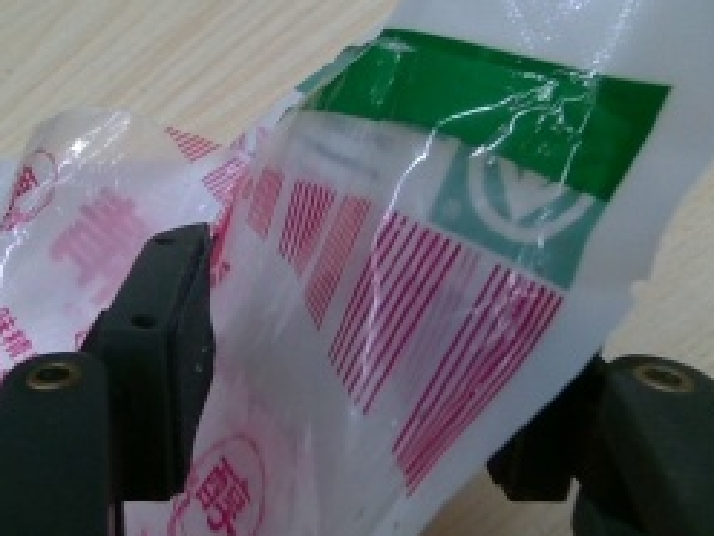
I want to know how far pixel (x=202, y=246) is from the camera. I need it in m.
It's 0.10 m away.
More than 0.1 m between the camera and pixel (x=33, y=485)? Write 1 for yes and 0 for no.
0
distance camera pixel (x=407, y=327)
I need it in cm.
8 cm.
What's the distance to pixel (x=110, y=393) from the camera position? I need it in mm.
About 70 mm.
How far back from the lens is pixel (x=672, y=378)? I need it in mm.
That's 78 mm.
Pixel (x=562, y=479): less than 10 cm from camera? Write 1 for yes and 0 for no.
1
